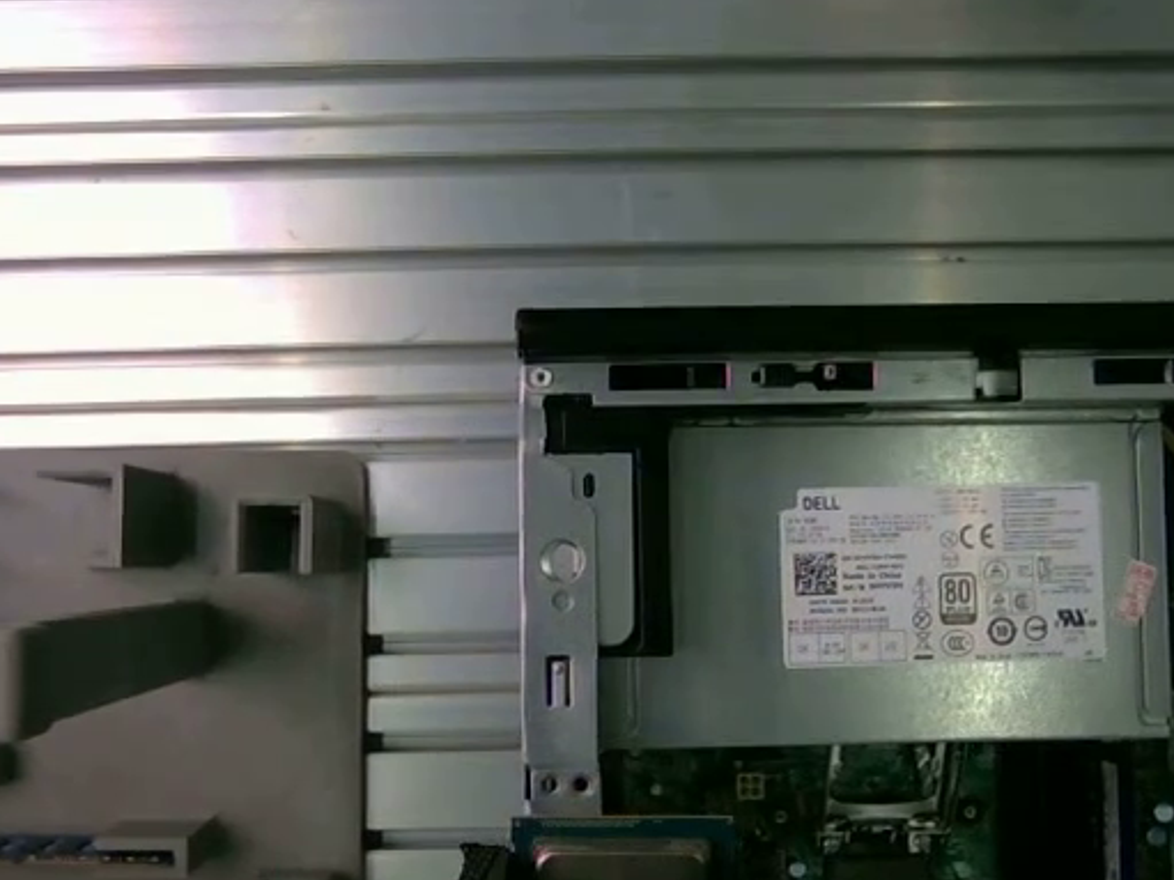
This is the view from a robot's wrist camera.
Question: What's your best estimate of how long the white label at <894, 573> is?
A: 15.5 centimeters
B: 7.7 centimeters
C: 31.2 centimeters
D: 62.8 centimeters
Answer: B

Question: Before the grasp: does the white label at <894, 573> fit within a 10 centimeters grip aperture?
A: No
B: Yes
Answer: B

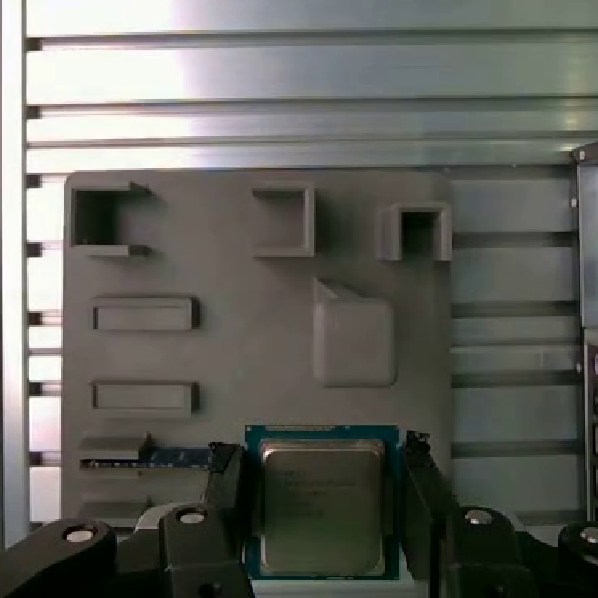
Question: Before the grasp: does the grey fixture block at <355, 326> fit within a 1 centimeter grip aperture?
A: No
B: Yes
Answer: A

